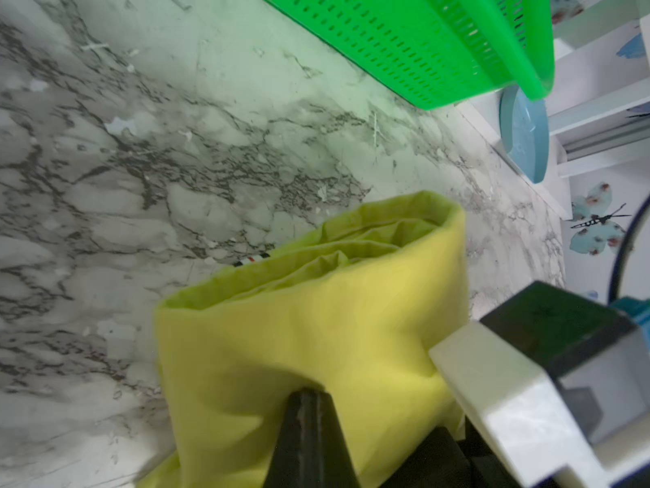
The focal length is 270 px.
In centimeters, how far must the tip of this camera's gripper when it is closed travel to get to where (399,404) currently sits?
4.1

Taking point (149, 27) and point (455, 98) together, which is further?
point (455, 98)

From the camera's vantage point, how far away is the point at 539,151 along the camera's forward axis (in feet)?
1.597

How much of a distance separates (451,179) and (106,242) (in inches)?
13.22

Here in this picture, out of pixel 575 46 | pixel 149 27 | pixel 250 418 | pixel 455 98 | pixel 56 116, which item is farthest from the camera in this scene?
pixel 575 46

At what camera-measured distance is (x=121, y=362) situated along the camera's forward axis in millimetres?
111

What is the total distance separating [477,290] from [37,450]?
0.384m

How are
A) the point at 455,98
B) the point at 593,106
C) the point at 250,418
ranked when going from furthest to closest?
the point at 593,106, the point at 455,98, the point at 250,418

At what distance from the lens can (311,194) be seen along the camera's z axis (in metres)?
0.193

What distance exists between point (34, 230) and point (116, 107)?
6.1cm

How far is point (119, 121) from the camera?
12.1 centimetres

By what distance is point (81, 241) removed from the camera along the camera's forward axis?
10.7 cm

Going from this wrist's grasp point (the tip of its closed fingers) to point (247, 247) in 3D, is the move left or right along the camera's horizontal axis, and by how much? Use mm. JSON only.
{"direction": "left", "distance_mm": 38}

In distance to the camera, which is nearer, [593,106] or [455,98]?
[455,98]

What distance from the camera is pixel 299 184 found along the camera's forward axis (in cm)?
18.6

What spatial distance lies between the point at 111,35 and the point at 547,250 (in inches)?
27.12

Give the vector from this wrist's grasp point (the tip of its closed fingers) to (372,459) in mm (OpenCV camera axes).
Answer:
(26, 30, 17)

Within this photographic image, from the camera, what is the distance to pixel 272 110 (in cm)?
17.9

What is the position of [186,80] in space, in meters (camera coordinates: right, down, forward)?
(-0.075, -0.083, 0.144)

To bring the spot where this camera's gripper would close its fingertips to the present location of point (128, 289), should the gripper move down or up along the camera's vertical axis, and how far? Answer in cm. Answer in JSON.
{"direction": "up", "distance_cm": 3.3}

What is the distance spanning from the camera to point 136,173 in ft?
0.405

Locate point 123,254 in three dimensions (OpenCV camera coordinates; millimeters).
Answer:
(-91, 5, 116)

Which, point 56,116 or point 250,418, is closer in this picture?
point 250,418

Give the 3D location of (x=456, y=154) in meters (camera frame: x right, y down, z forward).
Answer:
(0.159, -0.102, 0.350)

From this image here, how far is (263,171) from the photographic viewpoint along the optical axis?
0.554ft

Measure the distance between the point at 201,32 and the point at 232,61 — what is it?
0.020 metres
